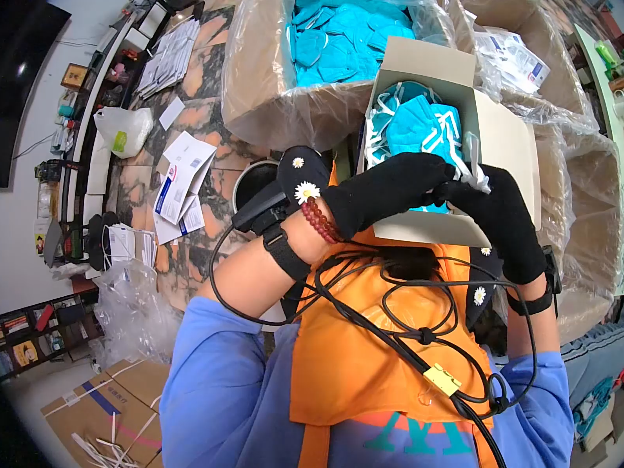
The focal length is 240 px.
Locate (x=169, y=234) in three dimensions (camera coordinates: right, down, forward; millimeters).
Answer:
(-761, 6, 1120)

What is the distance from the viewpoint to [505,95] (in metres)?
0.344

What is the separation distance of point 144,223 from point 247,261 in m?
1.317

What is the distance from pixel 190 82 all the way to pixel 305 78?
991mm

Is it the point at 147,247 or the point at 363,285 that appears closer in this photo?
the point at 363,285

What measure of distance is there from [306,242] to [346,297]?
13.2 cm

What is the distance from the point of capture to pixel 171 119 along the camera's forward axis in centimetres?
108.6

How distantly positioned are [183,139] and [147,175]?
363 millimetres

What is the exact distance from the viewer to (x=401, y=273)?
42.8 centimetres

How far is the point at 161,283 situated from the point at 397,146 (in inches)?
53.09

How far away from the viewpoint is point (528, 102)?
0.322m

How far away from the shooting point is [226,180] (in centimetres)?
107.3

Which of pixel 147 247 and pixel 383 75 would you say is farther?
pixel 147 247

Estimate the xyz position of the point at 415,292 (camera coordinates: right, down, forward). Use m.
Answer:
(0.155, 0.090, 0.335)

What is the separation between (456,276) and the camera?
396 millimetres

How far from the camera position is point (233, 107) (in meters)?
0.527

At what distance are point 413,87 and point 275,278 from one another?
421 mm

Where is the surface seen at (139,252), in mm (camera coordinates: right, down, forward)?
(-952, 103, 1071)

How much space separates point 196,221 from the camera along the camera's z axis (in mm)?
1112

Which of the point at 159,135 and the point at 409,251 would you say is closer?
the point at 409,251

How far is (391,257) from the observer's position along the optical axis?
42.9 cm
